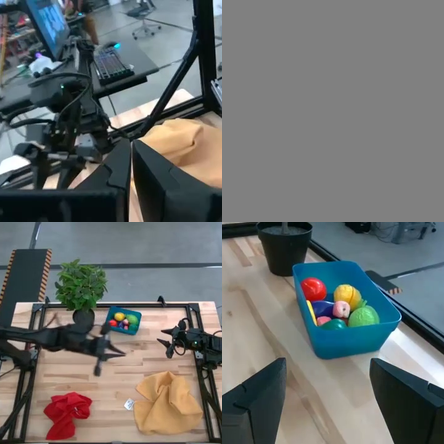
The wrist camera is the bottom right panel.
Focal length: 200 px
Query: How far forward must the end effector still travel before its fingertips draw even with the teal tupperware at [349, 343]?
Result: Roughly 6.3 inches ahead of the tips.
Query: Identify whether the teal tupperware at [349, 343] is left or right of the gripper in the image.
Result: Hmm, right.
